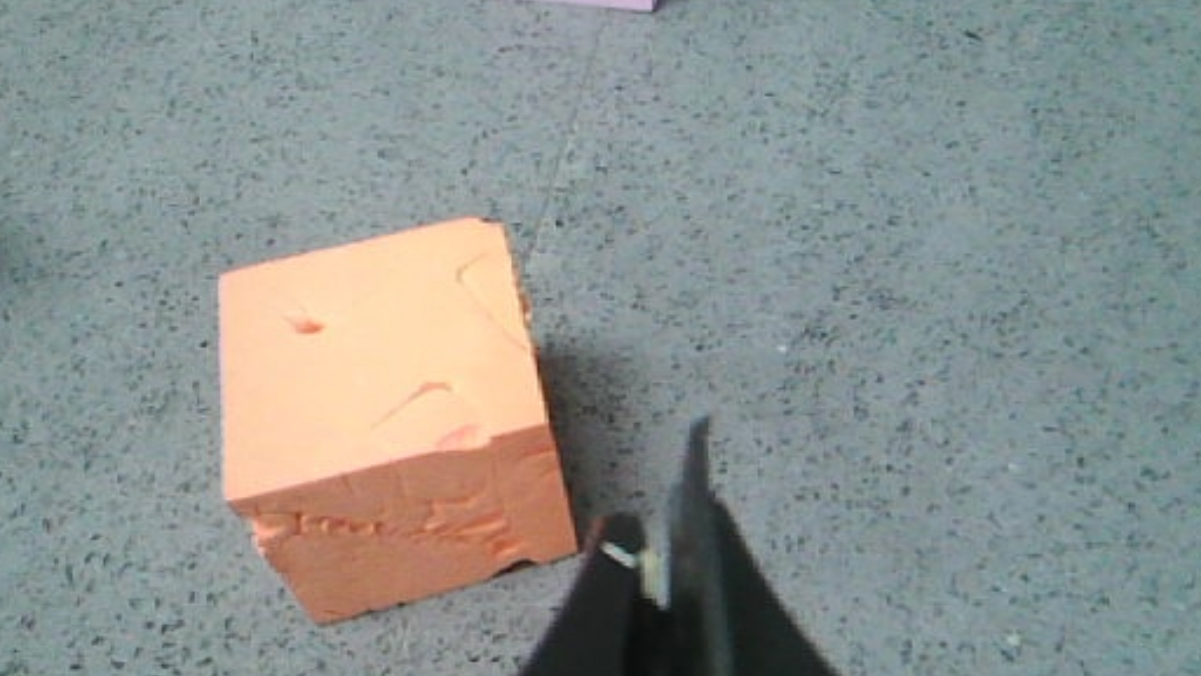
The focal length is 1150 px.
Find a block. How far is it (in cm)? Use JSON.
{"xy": [395, 475], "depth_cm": 22.9}
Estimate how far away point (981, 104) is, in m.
0.363
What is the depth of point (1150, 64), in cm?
37.0
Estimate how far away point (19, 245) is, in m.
0.348
